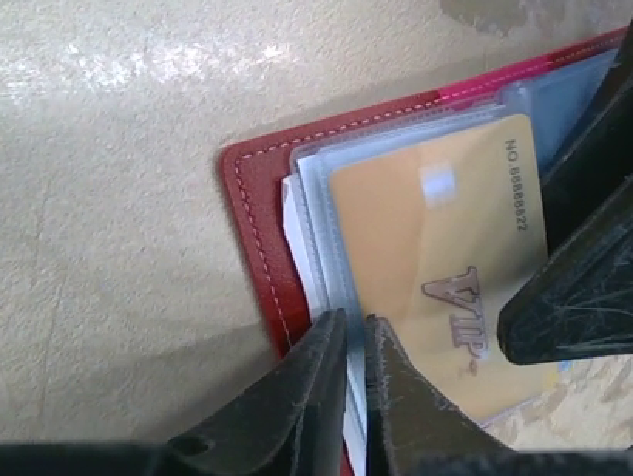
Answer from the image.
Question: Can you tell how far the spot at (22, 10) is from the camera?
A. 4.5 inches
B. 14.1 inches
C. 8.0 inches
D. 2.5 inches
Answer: A. 4.5 inches

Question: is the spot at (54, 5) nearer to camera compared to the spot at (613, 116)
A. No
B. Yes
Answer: B. Yes

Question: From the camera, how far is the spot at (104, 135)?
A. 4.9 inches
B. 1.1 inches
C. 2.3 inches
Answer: A. 4.9 inches

